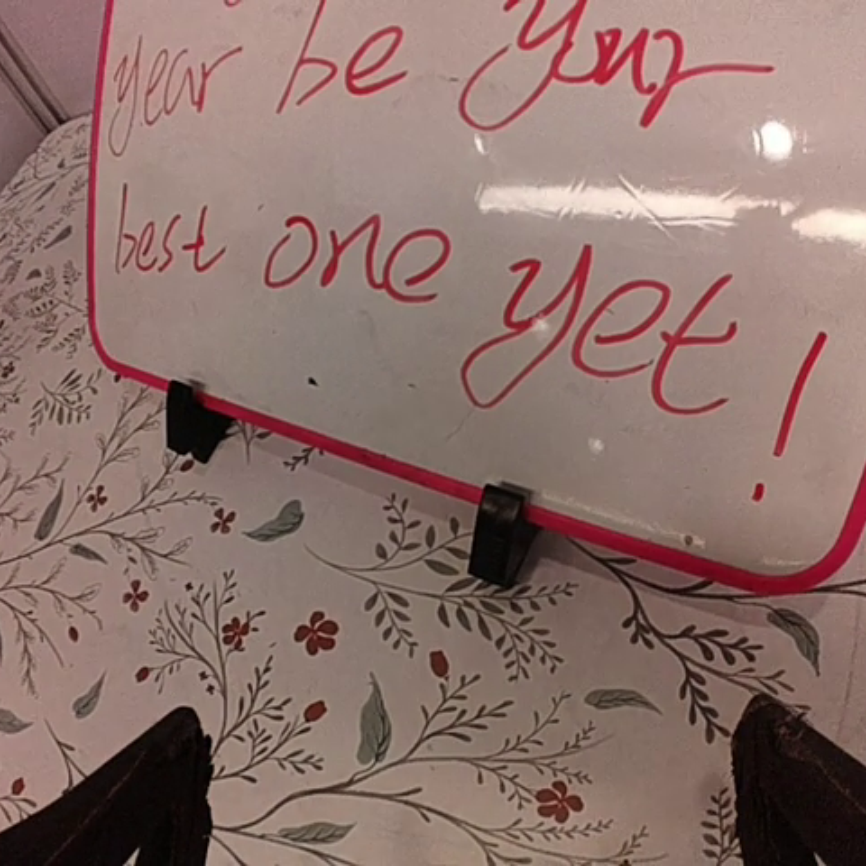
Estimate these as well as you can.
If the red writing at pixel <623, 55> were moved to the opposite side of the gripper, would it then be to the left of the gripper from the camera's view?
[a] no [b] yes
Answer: b
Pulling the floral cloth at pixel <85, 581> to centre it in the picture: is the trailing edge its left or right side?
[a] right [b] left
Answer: b
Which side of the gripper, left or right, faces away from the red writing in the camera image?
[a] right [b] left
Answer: b
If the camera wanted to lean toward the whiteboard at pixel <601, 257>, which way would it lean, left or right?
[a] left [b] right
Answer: b
